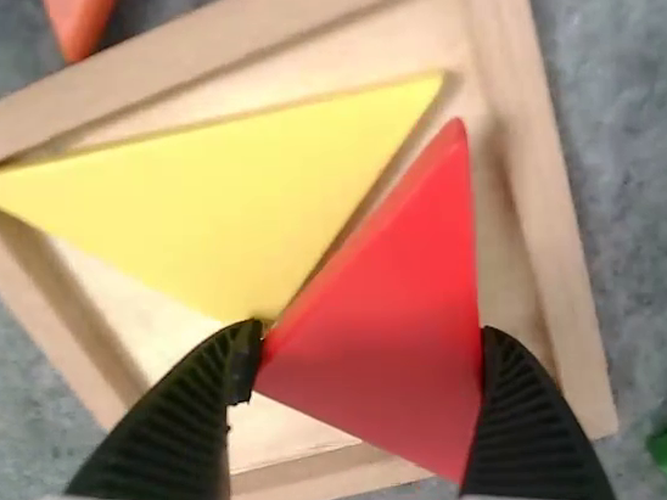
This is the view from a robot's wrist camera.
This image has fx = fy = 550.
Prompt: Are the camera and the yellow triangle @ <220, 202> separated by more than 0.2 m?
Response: no

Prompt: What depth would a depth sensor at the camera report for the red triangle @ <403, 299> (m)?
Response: The red triangle @ <403, 299> sits about 0.104 m away.

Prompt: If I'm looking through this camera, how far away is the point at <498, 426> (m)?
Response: Looks like 0.093 m.

